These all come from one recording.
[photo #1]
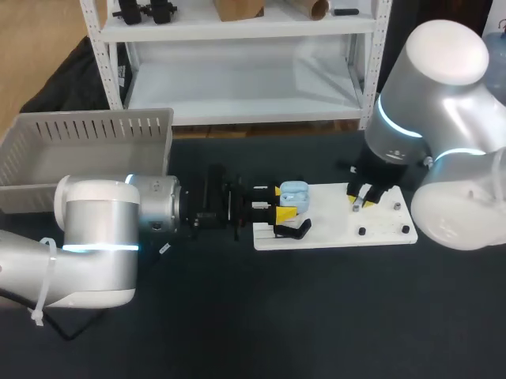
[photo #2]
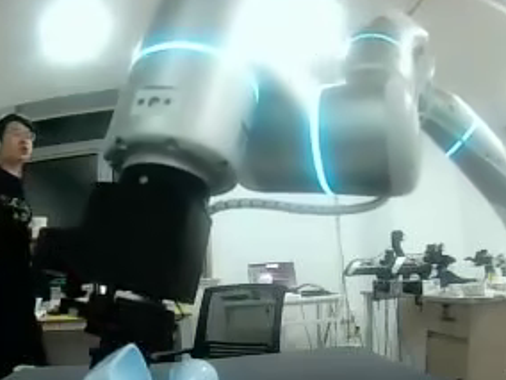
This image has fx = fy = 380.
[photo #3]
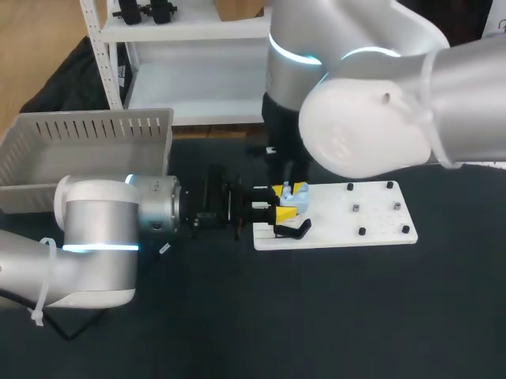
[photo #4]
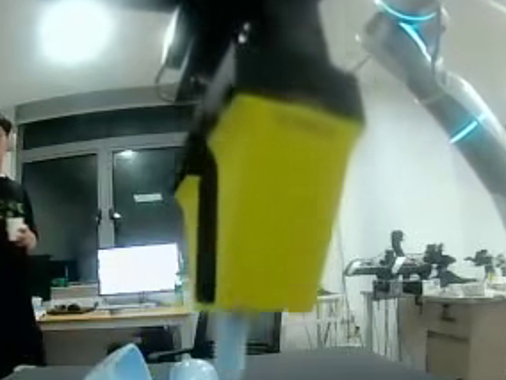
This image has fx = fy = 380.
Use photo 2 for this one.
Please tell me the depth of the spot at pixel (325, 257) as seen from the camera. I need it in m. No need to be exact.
The picture puts the spot at pixel (325, 257) at a depth of 2.9 m.
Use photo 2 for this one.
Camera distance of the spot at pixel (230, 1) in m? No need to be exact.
The distance between the lens and the spot at pixel (230, 1) is 0.3 m.
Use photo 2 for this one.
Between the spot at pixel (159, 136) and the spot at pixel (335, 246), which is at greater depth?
From the camera's viewpoint, the farther of the spot at pixel (159, 136) and the spot at pixel (335, 246) is the spot at pixel (335, 246).
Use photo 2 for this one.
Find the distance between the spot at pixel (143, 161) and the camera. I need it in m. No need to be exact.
Relative to the camera, the spot at pixel (143, 161) sits at a depth of 0.2 m.
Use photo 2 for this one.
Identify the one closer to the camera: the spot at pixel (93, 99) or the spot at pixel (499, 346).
Of the spot at pixel (93, 99) and the spot at pixel (499, 346), the camera is closer to the spot at pixel (499, 346).
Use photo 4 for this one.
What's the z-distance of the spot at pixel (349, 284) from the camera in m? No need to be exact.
The camera is separated from the spot at pixel (349, 284) by 2.8 m.
